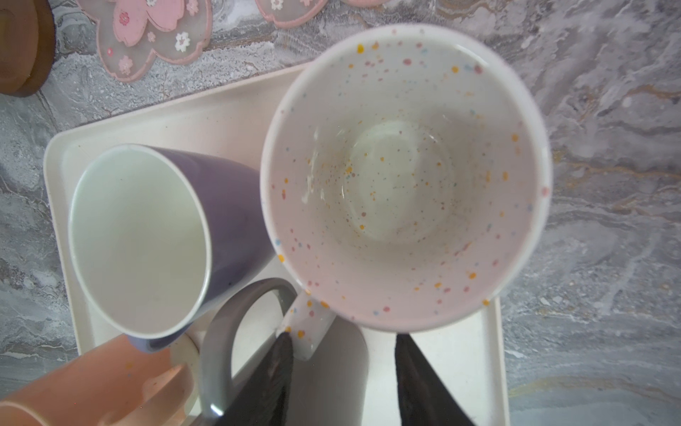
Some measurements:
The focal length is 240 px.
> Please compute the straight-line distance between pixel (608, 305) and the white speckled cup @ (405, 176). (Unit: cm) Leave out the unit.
14.3
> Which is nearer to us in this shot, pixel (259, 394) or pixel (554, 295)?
pixel (259, 394)
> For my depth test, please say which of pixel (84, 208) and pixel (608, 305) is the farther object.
pixel (608, 305)
